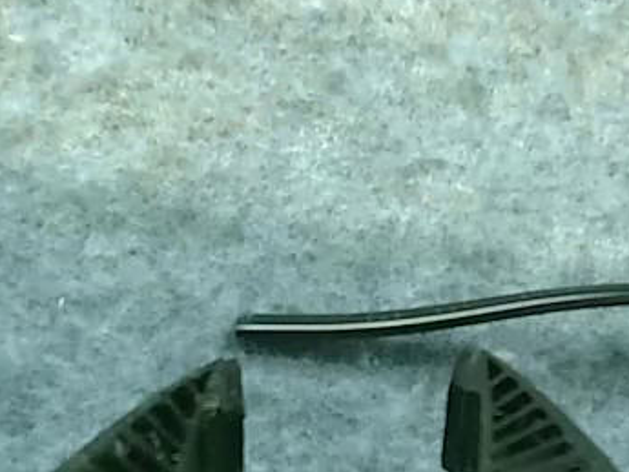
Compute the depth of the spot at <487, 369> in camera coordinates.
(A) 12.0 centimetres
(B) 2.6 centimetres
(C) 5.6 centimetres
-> (A)
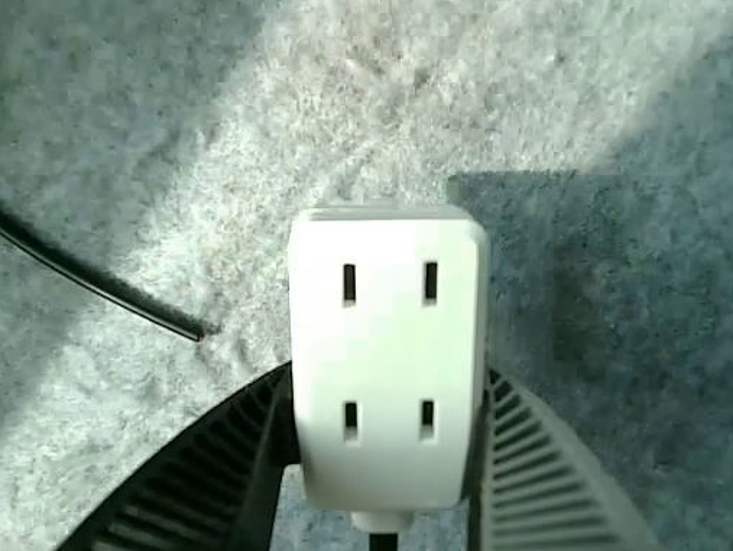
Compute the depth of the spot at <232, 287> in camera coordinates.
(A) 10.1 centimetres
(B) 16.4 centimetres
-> (B)
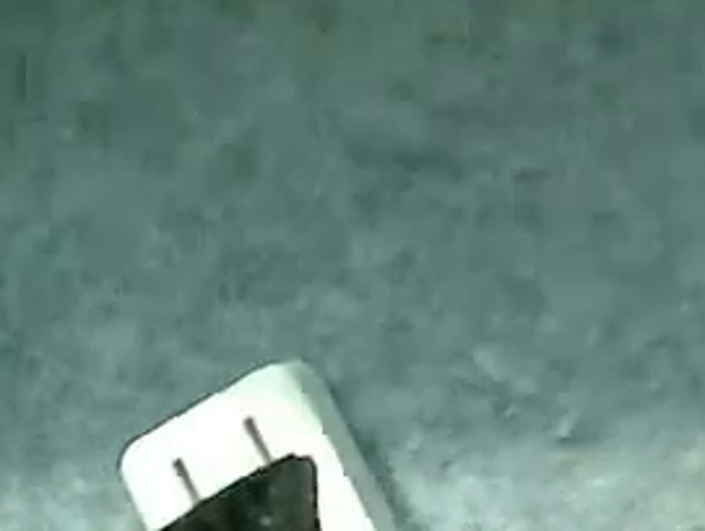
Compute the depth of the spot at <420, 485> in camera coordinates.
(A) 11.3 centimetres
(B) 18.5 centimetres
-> (B)
